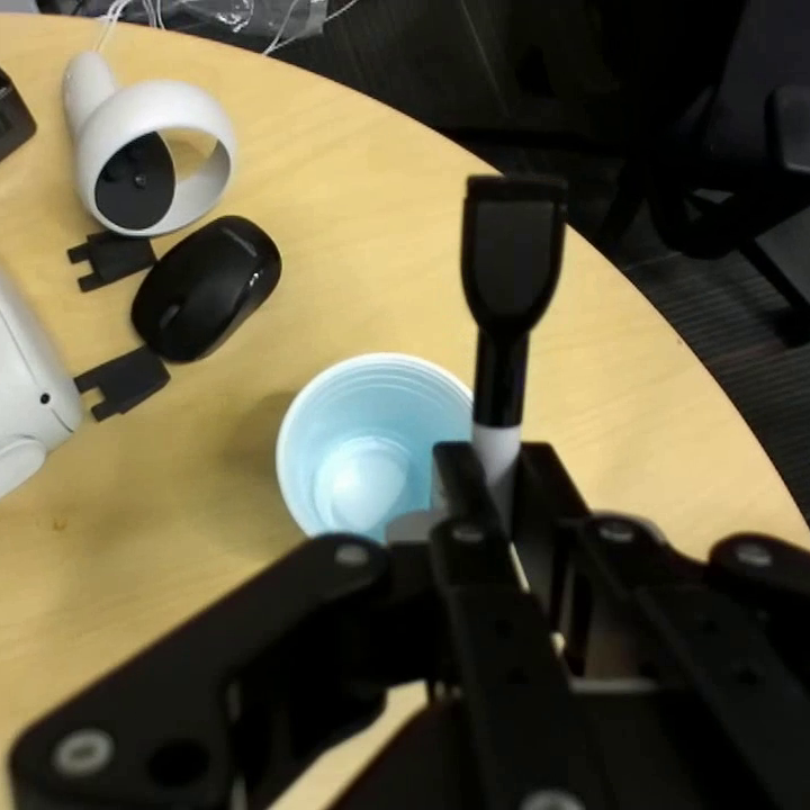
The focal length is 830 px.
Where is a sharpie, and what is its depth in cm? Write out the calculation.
Position in the image: (504, 359)
Edges: (497, 487), (517, 178)
Size in pixels = √((517 − 497)² + (487 − 178)²) = 310 px
Actual size ≈ 6.1 cm
Distance = focal length × actual size ÷ size in pixels = 830 × 6.1 ÷ 310 = 16.3 cm
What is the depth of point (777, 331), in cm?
126.5
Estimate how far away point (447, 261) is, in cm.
51.0
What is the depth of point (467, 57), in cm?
141.0
